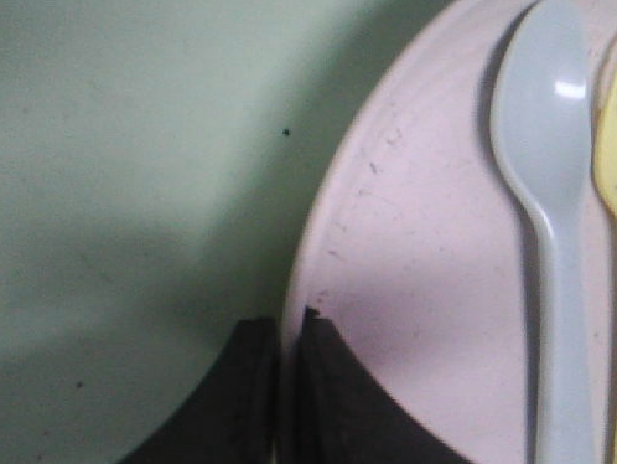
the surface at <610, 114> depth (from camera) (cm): 17.1
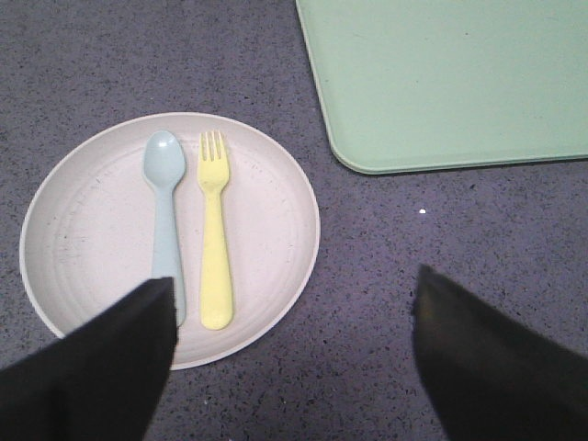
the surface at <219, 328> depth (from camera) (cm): 29.4
